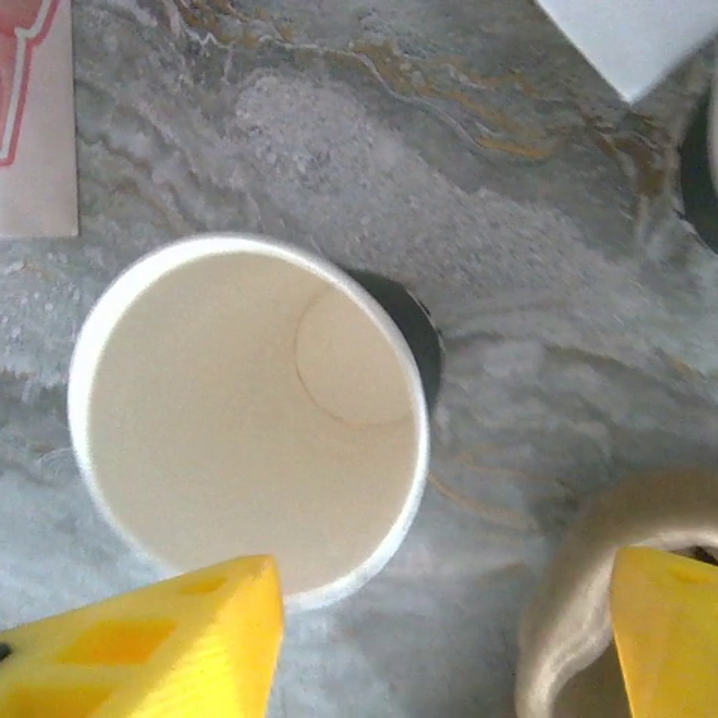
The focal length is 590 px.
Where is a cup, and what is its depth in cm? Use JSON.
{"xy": [244, 419], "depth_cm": 19.0}
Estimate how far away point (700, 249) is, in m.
0.21
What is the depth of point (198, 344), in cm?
16.8
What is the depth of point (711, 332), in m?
0.22
